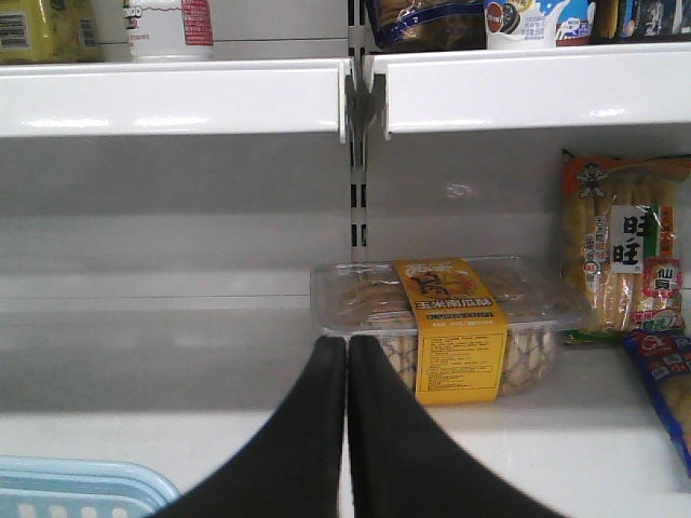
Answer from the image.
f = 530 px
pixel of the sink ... Not visible.
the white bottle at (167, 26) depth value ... 12.5 in.
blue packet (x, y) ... (664, 382)
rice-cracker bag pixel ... (626, 260)
